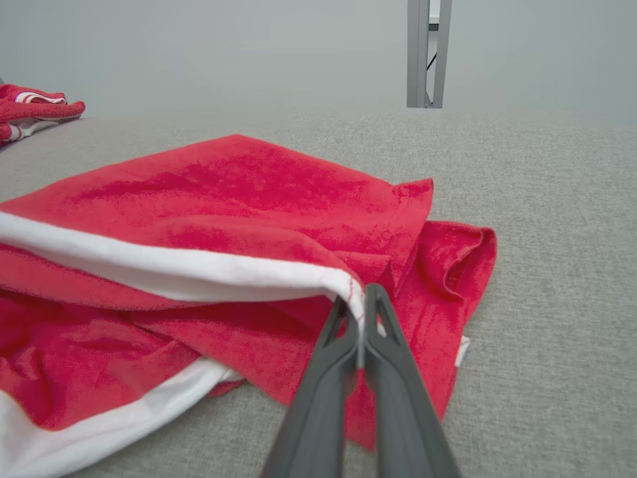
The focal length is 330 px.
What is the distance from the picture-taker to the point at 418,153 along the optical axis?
0.25 metres

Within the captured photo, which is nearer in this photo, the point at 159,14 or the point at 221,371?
the point at 221,371

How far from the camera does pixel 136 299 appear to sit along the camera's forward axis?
132 millimetres

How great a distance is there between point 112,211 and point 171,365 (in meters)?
0.09

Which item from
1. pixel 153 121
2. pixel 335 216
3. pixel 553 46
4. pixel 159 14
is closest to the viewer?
pixel 335 216

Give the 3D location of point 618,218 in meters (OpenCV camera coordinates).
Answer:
(0.168, -0.013, 0.167)

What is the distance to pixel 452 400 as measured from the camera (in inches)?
4.43

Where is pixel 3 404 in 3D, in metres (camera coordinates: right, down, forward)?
(-0.116, 0.061, 0.124)

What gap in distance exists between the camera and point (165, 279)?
0.13 metres

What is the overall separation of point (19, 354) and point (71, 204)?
7.4cm

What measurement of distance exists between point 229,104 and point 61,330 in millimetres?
684

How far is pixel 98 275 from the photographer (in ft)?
0.46

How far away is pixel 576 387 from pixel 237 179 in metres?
0.17

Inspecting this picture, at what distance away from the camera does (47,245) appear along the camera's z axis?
0.14 meters

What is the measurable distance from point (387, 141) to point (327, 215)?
149mm

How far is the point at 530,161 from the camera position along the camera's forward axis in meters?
0.22

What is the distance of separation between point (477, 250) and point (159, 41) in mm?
784

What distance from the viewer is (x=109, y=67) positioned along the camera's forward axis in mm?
771

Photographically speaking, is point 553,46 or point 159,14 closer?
point 553,46

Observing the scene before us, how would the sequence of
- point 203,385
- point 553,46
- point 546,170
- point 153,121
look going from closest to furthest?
point 203,385
point 546,170
point 153,121
point 553,46

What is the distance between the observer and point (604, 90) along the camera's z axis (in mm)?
514

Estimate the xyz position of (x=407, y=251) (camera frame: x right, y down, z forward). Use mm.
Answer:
(35, 5, 126)

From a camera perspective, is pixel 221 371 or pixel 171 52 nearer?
pixel 221 371
